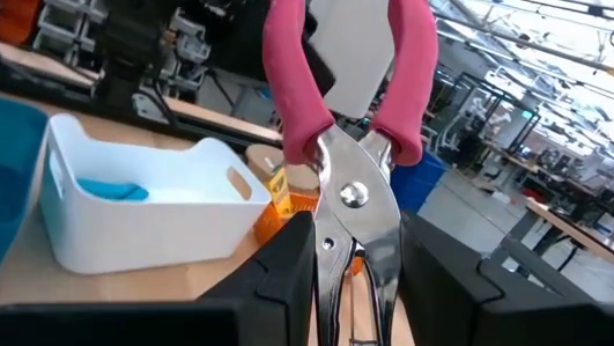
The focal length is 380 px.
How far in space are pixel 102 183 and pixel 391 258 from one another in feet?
1.268

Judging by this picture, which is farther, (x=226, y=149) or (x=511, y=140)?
(x=511, y=140)

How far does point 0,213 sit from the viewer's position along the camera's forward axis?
0.326 meters

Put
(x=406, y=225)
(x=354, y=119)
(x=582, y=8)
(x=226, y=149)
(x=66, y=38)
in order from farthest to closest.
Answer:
1. (x=582, y=8)
2. (x=66, y=38)
3. (x=354, y=119)
4. (x=226, y=149)
5. (x=406, y=225)

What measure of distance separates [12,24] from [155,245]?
2.384 meters

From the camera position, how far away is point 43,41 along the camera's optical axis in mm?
1935

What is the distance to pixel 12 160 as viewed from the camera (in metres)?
0.374

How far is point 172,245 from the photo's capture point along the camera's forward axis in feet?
1.150

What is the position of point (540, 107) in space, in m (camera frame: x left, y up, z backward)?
(-3.058, 0.863, -4.755)

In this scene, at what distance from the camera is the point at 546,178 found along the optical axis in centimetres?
475.7

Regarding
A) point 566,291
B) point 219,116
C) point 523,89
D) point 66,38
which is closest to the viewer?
point 219,116

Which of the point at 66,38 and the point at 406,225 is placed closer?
the point at 406,225

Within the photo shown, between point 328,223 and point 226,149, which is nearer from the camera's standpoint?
point 328,223

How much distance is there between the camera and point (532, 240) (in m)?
2.686

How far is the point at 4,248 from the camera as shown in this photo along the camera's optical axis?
0.250 meters

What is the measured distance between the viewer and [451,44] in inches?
198.19

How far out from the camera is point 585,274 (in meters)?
2.724

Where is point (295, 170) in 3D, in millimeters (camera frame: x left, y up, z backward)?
(20, 5, -655)

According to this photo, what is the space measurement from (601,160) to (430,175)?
8.388ft

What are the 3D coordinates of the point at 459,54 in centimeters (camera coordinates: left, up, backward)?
(-211.3, 163.2, -504.9)

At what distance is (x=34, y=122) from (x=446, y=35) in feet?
17.908

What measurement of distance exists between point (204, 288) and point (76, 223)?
0.429 feet

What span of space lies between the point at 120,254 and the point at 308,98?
0.892 feet
